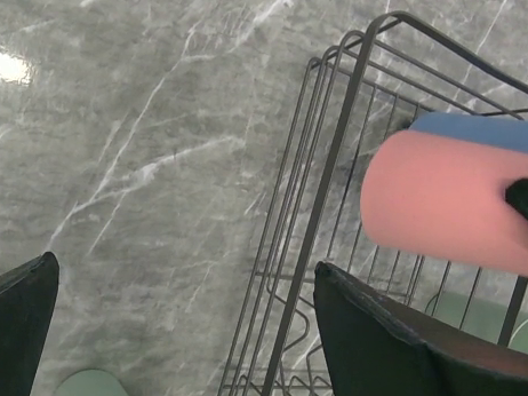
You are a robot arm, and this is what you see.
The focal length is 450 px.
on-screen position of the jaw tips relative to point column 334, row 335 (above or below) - above
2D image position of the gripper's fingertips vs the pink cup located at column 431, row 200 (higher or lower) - lower
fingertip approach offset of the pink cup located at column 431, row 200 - 10.3 centimeters
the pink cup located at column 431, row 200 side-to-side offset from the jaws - 14.6 centimeters to the right
